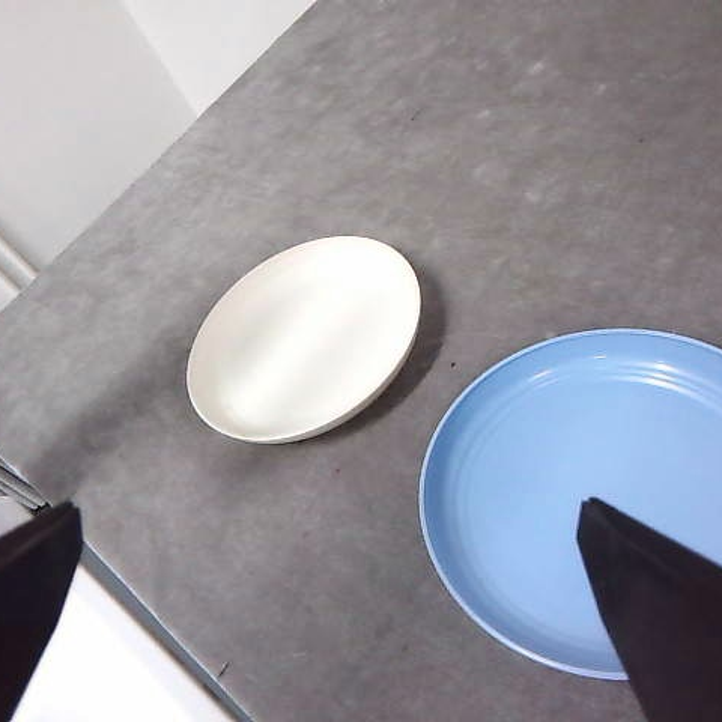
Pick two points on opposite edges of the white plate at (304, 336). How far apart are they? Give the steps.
Real size ≈ 19.7 cm
Edge pixels: (215, 431), (396, 250)
Size in the image = √((396 - 215)² + (431 - 250)²) = 256 px
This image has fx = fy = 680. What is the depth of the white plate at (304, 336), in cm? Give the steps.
Distance = focal length × real size / size in the image = 680 × 19.7 / 256 = 52.3 cm
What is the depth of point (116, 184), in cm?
144.3
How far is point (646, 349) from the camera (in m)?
0.40
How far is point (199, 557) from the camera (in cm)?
46.8
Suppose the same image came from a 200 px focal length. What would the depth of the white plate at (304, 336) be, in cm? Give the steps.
Distance = focal length × real size / size in the image = 200 × 19.7 / 256 = 15.4 cm
